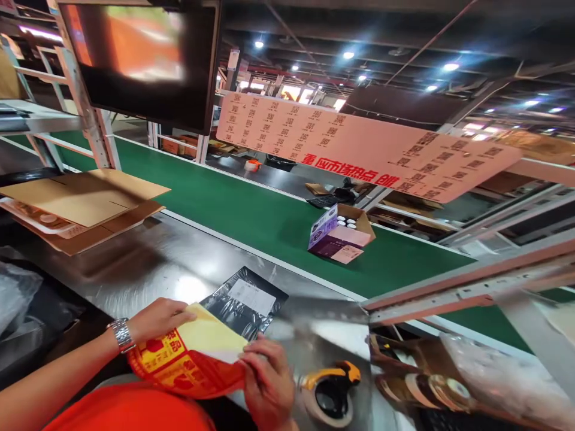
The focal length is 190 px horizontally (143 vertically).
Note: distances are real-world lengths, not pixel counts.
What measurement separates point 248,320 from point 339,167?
0.587 metres

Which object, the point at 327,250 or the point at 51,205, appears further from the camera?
the point at 327,250

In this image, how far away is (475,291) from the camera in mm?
708

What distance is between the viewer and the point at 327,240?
1092 millimetres

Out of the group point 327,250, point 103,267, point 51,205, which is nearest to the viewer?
point 51,205

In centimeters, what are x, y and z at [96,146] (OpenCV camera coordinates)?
(-86.4, -43.1, 63.4)

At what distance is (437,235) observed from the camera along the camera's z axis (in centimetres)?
205.1

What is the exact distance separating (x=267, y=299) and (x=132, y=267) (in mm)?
684

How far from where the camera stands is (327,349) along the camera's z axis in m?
0.706

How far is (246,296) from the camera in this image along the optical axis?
0.568m

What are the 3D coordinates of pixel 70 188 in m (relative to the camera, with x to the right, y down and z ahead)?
(-0.841, -0.143, 0.514)

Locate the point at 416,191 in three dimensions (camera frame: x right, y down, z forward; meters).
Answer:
(0.276, -0.074, 0.563)

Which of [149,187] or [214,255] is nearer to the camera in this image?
[149,187]

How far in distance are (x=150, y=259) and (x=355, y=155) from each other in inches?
38.68

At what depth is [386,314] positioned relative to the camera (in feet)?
2.957

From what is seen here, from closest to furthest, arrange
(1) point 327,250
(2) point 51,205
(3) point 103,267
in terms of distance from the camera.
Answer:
(2) point 51,205 → (3) point 103,267 → (1) point 327,250

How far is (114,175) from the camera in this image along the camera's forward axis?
0.701 metres

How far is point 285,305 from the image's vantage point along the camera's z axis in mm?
798

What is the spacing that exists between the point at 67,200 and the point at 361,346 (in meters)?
1.274

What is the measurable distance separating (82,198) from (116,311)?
0.549 metres

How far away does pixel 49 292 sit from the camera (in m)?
0.493

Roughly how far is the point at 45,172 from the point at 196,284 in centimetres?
132.5

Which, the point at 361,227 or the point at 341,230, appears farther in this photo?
the point at 361,227
